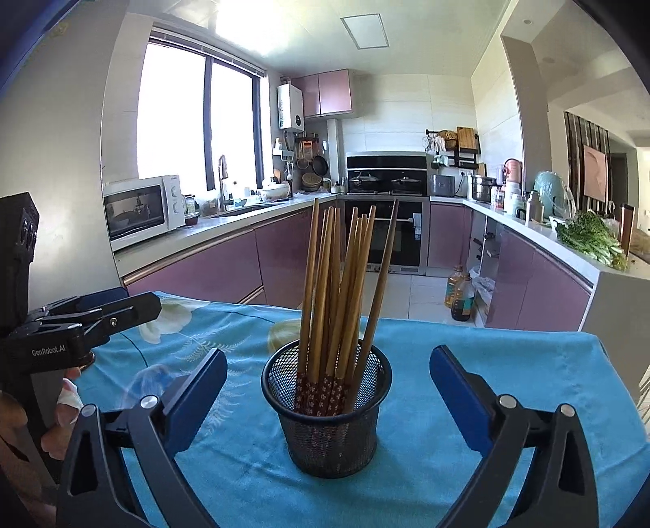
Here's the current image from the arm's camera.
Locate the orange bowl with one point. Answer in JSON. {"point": null}
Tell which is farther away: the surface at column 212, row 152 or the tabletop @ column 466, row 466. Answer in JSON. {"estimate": "surface at column 212, row 152"}
